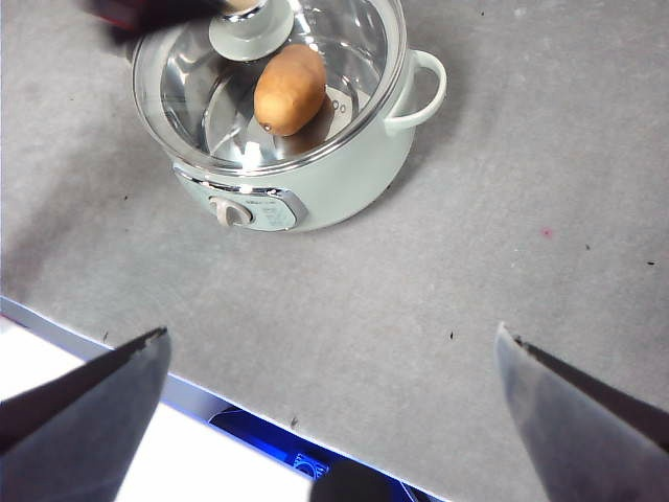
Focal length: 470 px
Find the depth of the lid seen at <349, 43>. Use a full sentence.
The lid seen at <349, 43> sits 47.5 centimetres from the camera.
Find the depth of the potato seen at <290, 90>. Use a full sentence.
The potato seen at <290, 90> sits 42.3 centimetres from the camera.
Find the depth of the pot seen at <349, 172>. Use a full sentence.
The pot seen at <349, 172> sits 39.6 centimetres from the camera.
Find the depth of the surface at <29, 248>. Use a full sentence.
The surface at <29, 248> sits 54.4 centimetres from the camera.
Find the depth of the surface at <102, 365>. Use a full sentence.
The surface at <102, 365> sits 10.1 centimetres from the camera.
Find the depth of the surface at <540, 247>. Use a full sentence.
The surface at <540, 247> sits 44.4 centimetres from the camera.
